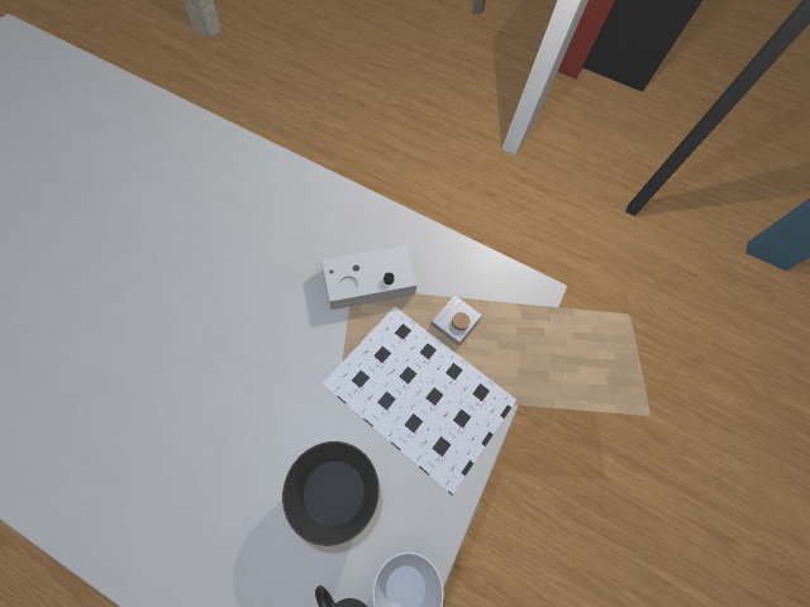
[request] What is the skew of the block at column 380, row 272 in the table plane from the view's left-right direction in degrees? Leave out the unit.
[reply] 15
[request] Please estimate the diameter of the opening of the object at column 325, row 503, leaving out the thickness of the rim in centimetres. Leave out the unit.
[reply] 13.9
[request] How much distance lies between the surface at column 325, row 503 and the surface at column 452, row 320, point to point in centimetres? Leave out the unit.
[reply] 39.2
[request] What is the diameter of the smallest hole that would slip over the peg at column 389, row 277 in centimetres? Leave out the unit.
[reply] 2.1
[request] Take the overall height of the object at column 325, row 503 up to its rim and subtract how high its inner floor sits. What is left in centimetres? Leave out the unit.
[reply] 6.3
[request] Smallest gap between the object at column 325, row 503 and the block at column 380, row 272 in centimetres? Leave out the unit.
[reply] 26.4
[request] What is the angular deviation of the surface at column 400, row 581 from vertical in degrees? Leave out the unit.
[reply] 90
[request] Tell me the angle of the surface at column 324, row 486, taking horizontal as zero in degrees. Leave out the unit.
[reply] 0
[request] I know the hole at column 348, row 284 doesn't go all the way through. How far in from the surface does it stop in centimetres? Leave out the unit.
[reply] 0.5
